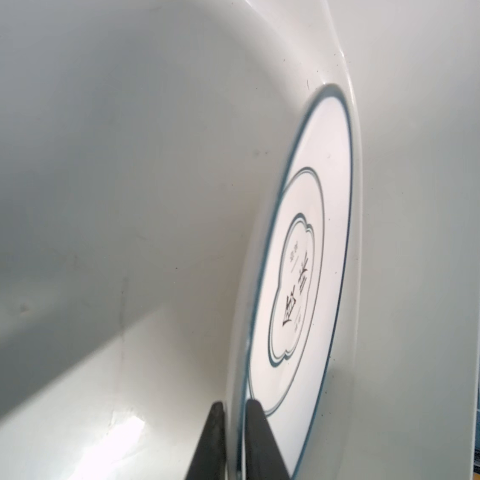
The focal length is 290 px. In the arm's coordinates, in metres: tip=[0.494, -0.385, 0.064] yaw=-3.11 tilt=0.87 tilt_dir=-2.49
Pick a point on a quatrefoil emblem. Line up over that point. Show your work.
Quatrefoil emblem: at (305, 233)
Going straight down, the gripper lands at: (166, 376)
Offset right in the picture ≈ 0.090 m
Offset up in the picture ≈ 0.058 m
Picture right, in the arm's axes = (cos(yaw), sin(yaw)) = (cos(-3.11), sin(-3.11)) = (-1.000, -0.032)
Picture up, in the arm's axes = (-sin(yaw), cos(yaw)) = (0.032, -1.000)
Move = offset right * picture right + offset up * picture up = 0.090 * (-1.000, -0.032) + 0.058 * (0.032, -1.000) = (-0.088, -0.061) m
Goal = tip + move = (0.494, -0.385) + (-0.088, -0.061) = (0.406, -0.446) m
Distance to move = sqrt((-0.088)^2 + (-0.061)^2) = 0.107 m
Lined up to begin with (within 0.02 m)? 0.107 >= 0.02, so no
